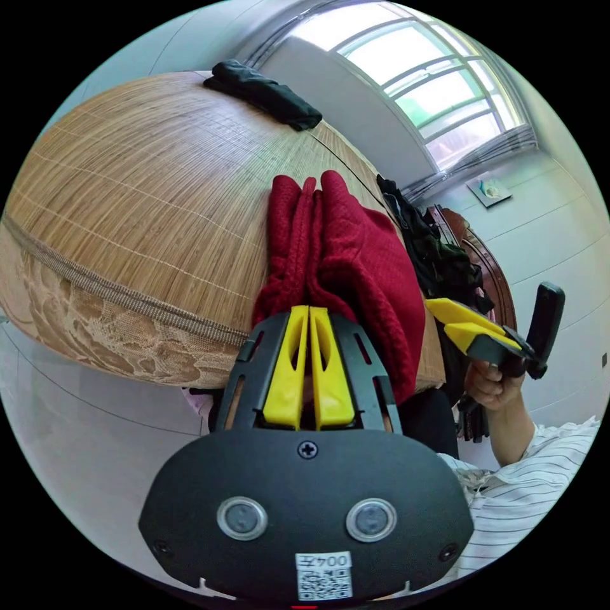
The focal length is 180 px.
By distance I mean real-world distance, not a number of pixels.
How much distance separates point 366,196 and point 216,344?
2.943 ft

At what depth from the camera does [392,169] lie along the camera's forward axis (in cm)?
206.8

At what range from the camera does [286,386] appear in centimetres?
7.2

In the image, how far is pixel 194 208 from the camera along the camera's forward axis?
0.187 m

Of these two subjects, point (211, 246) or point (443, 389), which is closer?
point (211, 246)

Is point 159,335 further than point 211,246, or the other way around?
point 211,246

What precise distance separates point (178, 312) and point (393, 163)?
317.6 cm

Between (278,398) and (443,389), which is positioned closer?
(278,398)

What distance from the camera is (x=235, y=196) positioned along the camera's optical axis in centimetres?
24.0

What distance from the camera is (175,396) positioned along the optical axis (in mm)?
560

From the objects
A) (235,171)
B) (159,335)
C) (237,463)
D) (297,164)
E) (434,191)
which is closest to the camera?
(237,463)

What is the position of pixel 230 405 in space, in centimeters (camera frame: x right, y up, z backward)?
(-3.2, -3.9, -6.4)

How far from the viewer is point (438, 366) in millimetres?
718

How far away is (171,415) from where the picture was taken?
0.522 meters

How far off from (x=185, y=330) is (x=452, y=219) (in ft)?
10.097

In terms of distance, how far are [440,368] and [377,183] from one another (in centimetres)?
132.1

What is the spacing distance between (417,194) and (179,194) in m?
3.360

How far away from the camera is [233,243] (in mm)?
216

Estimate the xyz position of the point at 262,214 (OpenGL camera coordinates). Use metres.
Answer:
(-0.076, 0.157, -0.268)

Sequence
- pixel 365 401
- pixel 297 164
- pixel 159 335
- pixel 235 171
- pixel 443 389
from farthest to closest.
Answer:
pixel 443 389 → pixel 297 164 → pixel 235 171 → pixel 159 335 → pixel 365 401

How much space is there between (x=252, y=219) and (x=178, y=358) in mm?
220

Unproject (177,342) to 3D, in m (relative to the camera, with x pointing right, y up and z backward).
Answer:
(-0.139, -0.035, -0.159)

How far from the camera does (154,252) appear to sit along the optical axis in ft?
0.469
